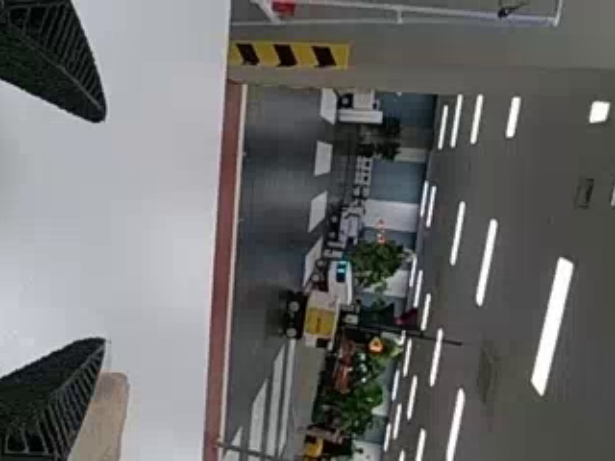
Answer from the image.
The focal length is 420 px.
Question: Calculate the distance from the spot at 125,177 to the ceiling near 539,173. A rough figure will do. Answer in a sentence.
Answer: Going straight from the spot at 125,177 to the ceiling near 539,173 covers 5.2 m.

Question: Which one's nearer, the spot at 494,216 or the spot at 541,148? Answer in a sentence.
Answer: Between the spot at 494,216 and the spot at 541,148, the one that comes first in depth is the spot at 541,148.

Question: Along the viewing direction, how far away is the ceiling near 539,173? A rough figure will do. Answer in a sentence.
Answer: The distance from the camera to the ceiling near 539,173 is 4.7 m.

Question: Range to the spot at 323,25? A rough figure will do. Answer in a sentence.
Answer: The spot at 323,25 lies at roughly 1.9 m from the camera.

Question: closer to camera: the spot at 125,177 or the spot at 448,308? Answer in a sentence.
Answer: Comparing the spot at 125,177 and the spot at 448,308, the smaller distance from the camera belongs to the spot at 125,177.

Question: Between the spot at 502,362 and the spot at 318,102, how much farther out is the latter? A rough figure will do. Answer in a sentence.
Answer: Taking the spot at 502,362 as the reference, the spot at 318,102 is farther away by 1.2 m.

Question: I need the actual distance from the spot at 502,362 to the spot at 318,102, not the on-screen one. A rough figure will do. Answer in a sentence.
Answer: A string stretched from the spot at 502,362 to the spot at 318,102 would measure 4.2 m.

